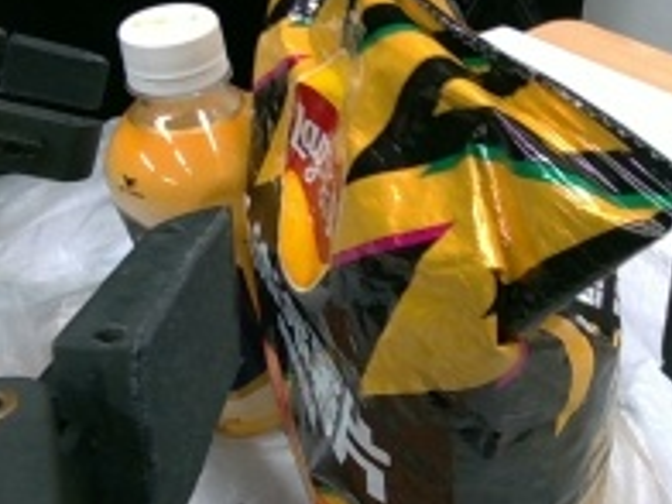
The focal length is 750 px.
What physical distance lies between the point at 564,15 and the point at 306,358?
1507mm

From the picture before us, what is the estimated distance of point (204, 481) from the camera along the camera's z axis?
29.0 cm

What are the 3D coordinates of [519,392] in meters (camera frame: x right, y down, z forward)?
(0.033, 0.025, 0.132)

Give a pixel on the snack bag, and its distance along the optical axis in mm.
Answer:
[437, 296], 125 mm

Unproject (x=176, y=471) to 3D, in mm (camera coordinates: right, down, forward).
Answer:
(-16, 23, 81)

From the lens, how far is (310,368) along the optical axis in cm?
16.9

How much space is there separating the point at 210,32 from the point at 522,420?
145 mm

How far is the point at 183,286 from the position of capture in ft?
0.277

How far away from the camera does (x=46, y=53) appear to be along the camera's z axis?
0.318 meters

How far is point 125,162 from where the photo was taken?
0.763 ft

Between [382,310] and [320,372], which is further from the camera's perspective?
[320,372]

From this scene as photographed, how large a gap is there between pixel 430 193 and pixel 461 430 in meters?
0.045

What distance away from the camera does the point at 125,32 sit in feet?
0.719

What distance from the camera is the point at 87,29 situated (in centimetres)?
118.3

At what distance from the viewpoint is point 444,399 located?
0.135m

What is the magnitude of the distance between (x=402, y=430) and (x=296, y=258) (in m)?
0.047

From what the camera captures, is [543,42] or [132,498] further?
[543,42]
